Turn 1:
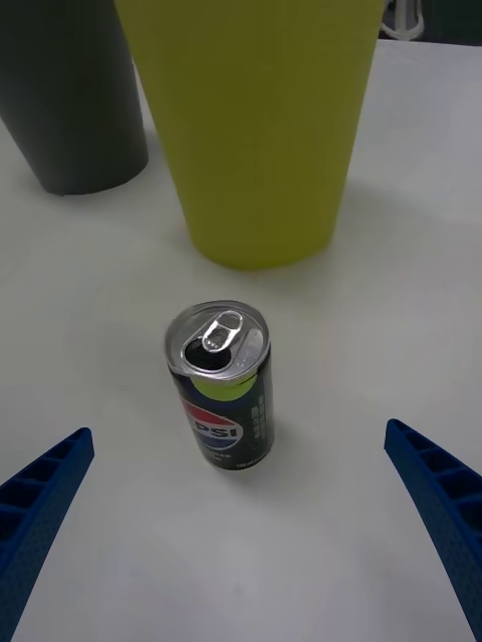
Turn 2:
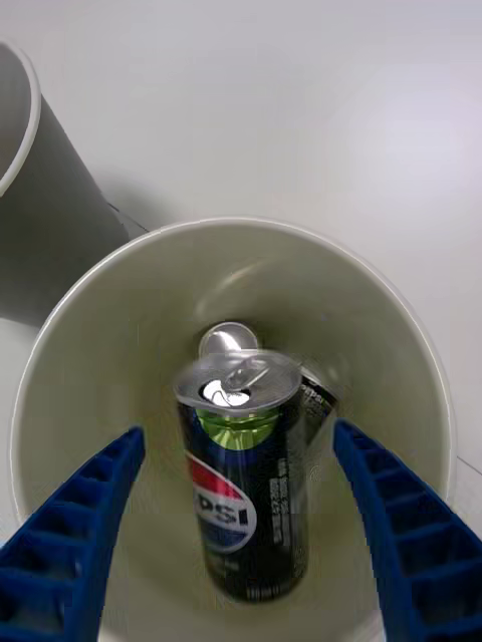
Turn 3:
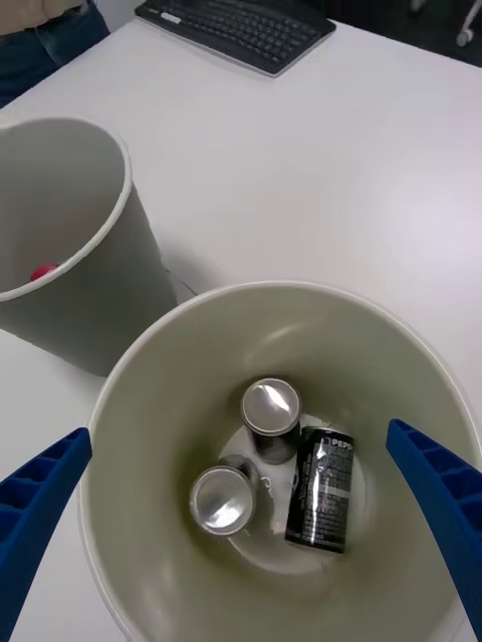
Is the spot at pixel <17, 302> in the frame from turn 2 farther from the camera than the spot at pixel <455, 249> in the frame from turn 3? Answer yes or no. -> No.
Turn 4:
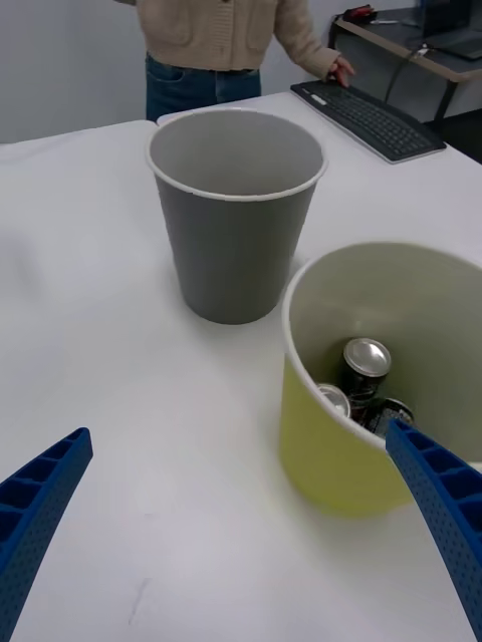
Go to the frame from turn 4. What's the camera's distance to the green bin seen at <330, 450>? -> 0.284 m.
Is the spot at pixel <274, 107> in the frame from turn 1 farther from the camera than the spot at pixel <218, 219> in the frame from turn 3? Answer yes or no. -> No.
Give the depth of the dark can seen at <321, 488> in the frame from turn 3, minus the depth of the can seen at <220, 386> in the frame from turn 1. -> 0.165 m.
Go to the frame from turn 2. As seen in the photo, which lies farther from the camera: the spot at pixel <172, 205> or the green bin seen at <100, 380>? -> The spot at pixel <172, 205>.
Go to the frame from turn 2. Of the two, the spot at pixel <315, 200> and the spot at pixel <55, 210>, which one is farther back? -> The spot at pixel <315, 200>.
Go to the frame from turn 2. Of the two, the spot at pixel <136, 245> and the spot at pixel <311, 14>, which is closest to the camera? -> The spot at pixel <136, 245>.
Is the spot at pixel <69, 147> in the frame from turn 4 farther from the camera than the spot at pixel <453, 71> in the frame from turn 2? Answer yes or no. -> Yes.
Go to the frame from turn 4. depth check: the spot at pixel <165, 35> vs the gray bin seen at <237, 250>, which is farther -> The spot at pixel <165, 35>.
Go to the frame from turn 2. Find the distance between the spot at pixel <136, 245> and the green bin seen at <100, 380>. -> 0.094 m.
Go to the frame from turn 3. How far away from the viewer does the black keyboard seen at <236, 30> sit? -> 0.749 m.
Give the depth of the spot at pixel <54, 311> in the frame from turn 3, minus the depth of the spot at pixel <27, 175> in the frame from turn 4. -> -0.455 m.
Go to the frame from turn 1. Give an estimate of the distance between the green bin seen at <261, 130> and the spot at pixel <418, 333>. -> 0.195 m.
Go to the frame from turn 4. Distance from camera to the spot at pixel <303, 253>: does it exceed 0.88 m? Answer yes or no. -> No.
